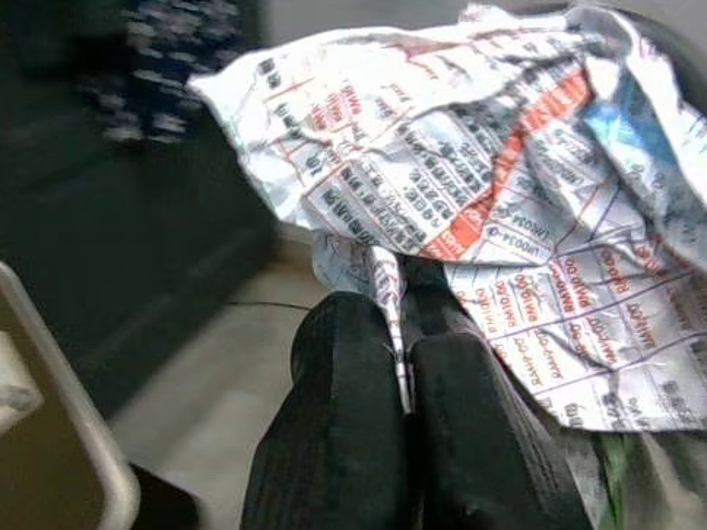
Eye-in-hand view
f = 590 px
Input: In three-dimensional space, how far apart are the crumpled wrapper at (500, 177) and the spot at pixel (558, 194) in inches?
Output: About 0.4 inches.
Input: In three-dimensional space, how far apart are the spot at pixel (54, 400) and the spot at pixel (377, 432) in inches?
Output: About 13.9 inches.
Input: In three-dimensional space, how far apart are the spot at pixel (484, 200) and the spot at pixel (206, 34) in inches?
Output: About 41.7 inches.
Input: In three-dimensional space, how far apart are the spot at pixel (139, 140) and the spot at pixel (323, 98) in inches?
Output: About 40.9 inches.
Input: Is the spot at pixel (323, 98) more in the foreground than the spot at pixel (206, 34)? Reply YES or NO.
Output: YES.
